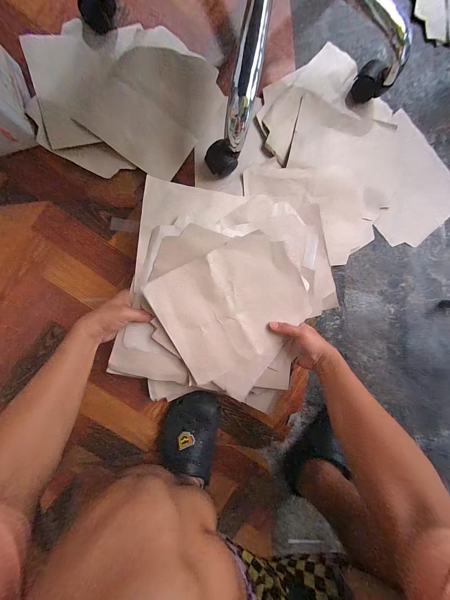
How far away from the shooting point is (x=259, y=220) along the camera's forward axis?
47.1cm

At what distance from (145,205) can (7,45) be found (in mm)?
441

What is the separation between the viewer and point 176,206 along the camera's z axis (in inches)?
17.19

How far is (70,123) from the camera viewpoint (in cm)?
44.8

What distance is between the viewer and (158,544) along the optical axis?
0.162m

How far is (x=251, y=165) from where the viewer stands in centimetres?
50.0

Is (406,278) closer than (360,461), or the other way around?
(360,461)

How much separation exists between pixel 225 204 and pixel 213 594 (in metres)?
0.513

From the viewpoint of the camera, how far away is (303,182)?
496mm

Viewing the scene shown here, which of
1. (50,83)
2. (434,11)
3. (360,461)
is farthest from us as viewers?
(434,11)

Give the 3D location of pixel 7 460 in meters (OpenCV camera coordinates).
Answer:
(-0.241, 0.178, 0.256)

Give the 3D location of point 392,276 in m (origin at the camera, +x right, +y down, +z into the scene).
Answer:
(0.409, -0.057, 0.561)

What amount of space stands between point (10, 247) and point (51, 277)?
0.095m

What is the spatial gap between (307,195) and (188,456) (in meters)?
0.613

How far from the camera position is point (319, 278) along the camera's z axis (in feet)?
1.511

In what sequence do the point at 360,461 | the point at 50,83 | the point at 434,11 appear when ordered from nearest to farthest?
the point at 360,461 < the point at 50,83 < the point at 434,11

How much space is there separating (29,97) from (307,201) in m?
0.589

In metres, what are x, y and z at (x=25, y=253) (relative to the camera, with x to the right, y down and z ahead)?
(-0.420, -0.098, 0.485)

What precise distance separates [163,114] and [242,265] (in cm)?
36.3

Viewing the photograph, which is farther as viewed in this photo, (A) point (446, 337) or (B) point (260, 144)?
(A) point (446, 337)

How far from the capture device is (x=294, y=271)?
427mm

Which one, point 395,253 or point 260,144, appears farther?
point 395,253

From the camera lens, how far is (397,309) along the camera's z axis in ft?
1.863
